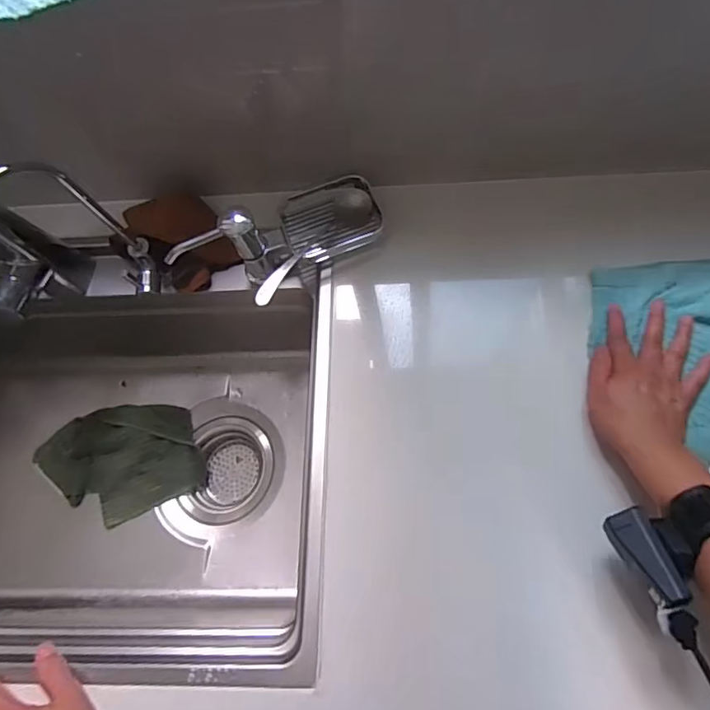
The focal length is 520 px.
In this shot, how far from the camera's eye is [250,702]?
0.488 m

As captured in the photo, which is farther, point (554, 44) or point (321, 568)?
point (554, 44)

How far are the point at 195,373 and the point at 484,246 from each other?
0.472 m

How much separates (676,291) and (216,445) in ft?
2.144

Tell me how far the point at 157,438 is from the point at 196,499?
0.332ft

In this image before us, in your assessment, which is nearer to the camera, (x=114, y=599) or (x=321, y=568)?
(x=321, y=568)

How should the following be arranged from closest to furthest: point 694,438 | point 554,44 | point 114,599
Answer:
1. point 694,438
2. point 554,44
3. point 114,599

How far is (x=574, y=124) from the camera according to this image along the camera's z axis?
0.591 meters

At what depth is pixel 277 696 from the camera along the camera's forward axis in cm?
48.6

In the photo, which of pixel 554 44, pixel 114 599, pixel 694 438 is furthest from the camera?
pixel 114 599

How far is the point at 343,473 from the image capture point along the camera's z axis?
54.3cm

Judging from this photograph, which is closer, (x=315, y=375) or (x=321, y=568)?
(x=321, y=568)

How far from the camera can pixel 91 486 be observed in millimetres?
772

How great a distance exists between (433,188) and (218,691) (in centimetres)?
55.3

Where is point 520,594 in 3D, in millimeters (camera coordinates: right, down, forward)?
(152, 212, 508)

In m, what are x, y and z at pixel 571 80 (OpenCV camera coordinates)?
(0.262, -0.333, 0.580)

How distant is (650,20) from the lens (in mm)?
519

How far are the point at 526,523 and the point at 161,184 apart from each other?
0.561 metres

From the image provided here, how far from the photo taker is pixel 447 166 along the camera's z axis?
63.8 cm

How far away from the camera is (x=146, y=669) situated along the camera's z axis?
516mm

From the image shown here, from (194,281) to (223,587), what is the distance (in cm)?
38.8

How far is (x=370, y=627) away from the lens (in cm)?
50.5

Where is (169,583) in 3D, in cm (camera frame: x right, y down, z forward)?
(-23.2, 27.9, 72.1)
